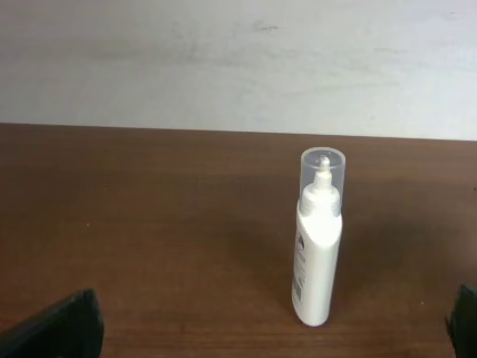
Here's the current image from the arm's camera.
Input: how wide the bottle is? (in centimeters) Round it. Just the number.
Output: 3
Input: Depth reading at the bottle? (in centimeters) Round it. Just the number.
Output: 24
